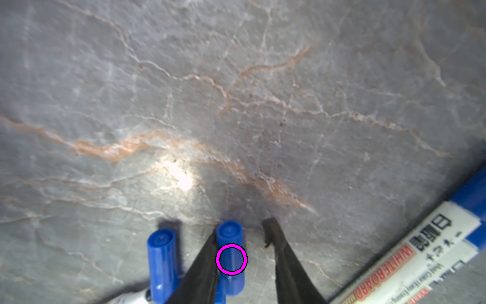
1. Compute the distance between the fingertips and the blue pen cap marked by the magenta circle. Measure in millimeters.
The distance from the fingertips to the blue pen cap marked by the magenta circle is 14 millimetres.
